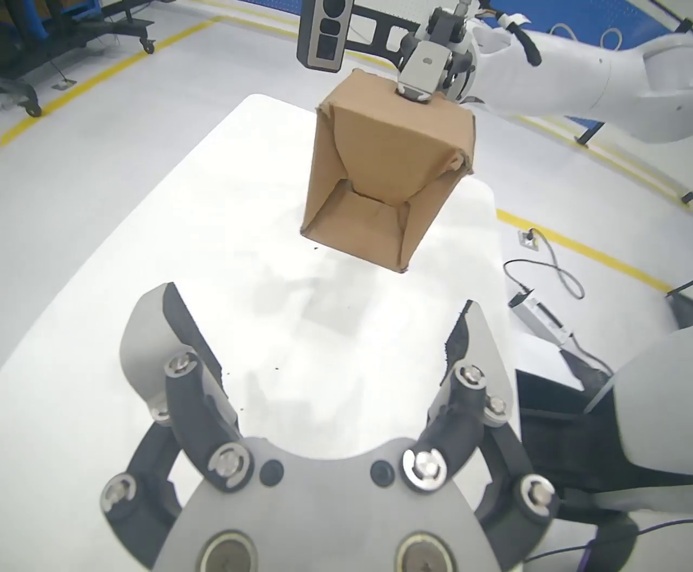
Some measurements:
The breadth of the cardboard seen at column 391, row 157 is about 7.3 centimetres.
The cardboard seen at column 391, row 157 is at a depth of 12.4 centimetres.
